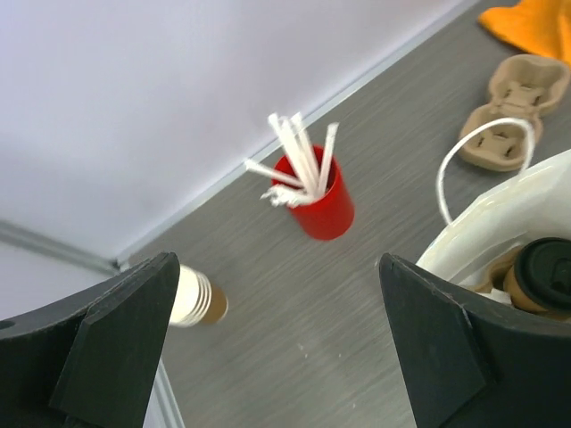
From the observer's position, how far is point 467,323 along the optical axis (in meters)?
0.08

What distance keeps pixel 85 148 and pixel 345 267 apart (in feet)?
1.59

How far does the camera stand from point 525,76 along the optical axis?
59.8 cm

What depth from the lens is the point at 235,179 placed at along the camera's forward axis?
76.5cm

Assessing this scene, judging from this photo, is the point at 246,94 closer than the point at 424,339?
No

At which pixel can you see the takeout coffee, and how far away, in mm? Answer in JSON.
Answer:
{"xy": [545, 267], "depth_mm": 399}

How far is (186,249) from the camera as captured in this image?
28.93 inches

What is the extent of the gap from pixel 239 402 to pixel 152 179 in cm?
44.5

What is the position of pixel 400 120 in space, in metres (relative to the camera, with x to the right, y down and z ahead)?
(0.224, -0.188, 0.689)

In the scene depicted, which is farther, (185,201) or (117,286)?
(185,201)

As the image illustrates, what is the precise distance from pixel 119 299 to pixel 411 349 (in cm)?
9.1

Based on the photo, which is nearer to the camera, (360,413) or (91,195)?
(360,413)

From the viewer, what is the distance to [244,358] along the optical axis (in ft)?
1.99

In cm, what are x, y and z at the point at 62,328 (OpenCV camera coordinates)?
(-4.6, 2.3, 7.1)

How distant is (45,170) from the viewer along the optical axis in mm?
572

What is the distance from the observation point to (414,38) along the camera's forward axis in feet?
2.48

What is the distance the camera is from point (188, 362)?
0.64 meters

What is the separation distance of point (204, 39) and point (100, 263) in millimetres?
524
